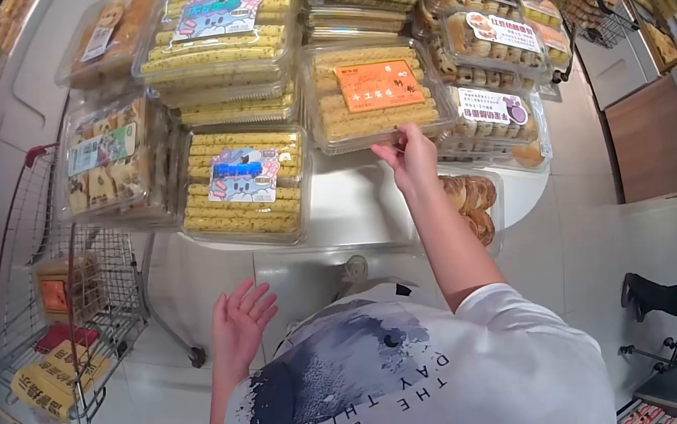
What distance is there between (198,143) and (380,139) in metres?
0.326

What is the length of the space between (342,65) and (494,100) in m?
0.282

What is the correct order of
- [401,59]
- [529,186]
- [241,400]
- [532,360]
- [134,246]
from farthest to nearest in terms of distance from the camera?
[134,246]
[529,186]
[401,59]
[241,400]
[532,360]

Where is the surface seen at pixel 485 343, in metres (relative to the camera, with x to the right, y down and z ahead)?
(0.115, 0.107, 0.215)

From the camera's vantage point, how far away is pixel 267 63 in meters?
0.368

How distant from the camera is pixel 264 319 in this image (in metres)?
0.467

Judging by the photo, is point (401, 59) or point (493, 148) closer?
point (401, 59)

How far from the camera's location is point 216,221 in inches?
20.24

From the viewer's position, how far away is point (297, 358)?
0.961 feet

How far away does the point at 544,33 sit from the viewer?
0.551 meters

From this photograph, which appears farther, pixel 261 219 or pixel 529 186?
pixel 529 186

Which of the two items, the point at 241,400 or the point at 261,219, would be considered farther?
the point at 261,219

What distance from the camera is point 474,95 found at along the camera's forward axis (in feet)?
1.635

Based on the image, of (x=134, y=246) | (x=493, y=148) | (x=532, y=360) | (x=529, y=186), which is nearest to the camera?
(x=532, y=360)

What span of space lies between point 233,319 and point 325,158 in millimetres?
445

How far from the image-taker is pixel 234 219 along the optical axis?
0.516m

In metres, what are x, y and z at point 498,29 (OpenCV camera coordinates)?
(0.271, -0.317, 0.425)

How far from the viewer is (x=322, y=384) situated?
0.252 m

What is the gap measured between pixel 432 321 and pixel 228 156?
0.427 metres

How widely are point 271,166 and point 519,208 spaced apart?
26.87 inches

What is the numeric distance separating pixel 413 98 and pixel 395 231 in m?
0.339

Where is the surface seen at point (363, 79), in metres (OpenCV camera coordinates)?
(0.036, -0.207, 0.461)

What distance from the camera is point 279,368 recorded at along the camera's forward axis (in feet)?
0.951
